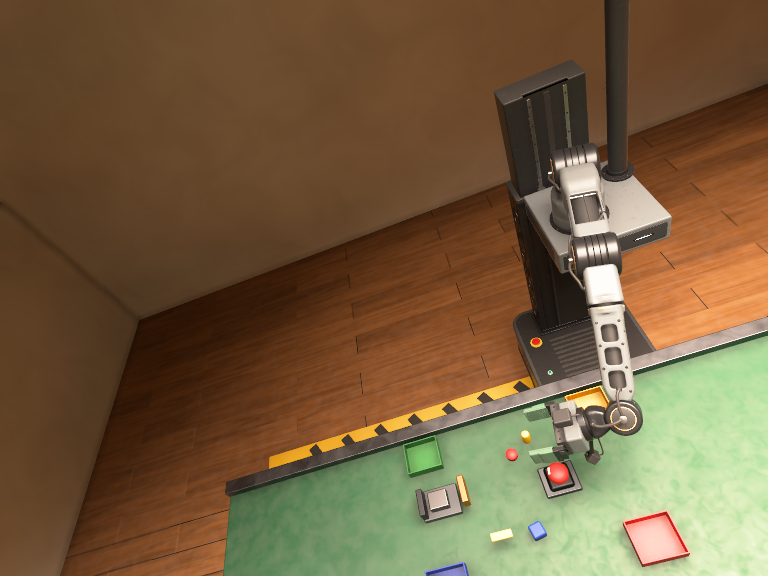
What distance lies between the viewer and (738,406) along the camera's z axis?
3.741 ft

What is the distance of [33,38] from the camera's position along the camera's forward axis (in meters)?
2.225

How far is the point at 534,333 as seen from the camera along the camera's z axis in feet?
6.663

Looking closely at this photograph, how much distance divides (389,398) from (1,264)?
2258 millimetres

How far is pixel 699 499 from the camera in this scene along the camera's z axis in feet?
3.440

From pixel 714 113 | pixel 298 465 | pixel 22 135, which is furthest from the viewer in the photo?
pixel 714 113

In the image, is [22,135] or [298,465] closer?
[298,465]

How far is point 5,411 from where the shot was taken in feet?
7.820

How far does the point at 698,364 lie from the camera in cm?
123.5

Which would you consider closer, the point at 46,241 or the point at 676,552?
the point at 676,552

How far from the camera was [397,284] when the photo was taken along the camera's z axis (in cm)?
286.8

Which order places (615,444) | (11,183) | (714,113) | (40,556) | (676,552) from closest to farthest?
(676,552)
(615,444)
(40,556)
(11,183)
(714,113)

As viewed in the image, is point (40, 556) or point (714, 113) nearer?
point (40, 556)

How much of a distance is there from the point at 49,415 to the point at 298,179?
75.02 inches

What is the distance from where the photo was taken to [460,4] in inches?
93.03

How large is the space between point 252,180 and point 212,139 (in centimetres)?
32.4

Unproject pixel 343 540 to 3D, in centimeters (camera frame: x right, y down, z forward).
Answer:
(-10.6, 66.4, 125.7)

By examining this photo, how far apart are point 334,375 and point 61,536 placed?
1.597m

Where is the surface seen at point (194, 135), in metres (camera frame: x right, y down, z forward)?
(-1.048, -0.844, 2.646)

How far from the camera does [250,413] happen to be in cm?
261.5

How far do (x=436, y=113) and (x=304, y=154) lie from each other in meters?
0.801

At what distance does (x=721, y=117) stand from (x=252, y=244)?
299.9cm

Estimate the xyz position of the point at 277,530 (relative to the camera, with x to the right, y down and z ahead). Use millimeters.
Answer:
(-298, 678, 1338)
